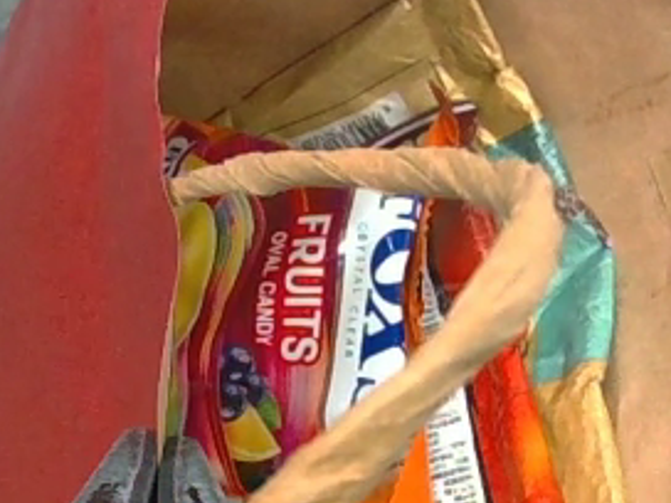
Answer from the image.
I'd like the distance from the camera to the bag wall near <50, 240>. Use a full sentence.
The camera sees the bag wall near <50, 240> at a depth of 7.7 in.

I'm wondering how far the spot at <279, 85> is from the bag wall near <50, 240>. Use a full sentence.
Going straight from the bag wall near <50, 240> to the spot at <279, 85> covers 6.2 in.

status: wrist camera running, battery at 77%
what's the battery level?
77%

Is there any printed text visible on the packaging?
Yes, there is.

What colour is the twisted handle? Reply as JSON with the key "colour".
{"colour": "tan"}

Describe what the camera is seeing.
A look into an open paper bag holding candy and other snack packets, with a twisted handle across the opening and a red surface on the left.

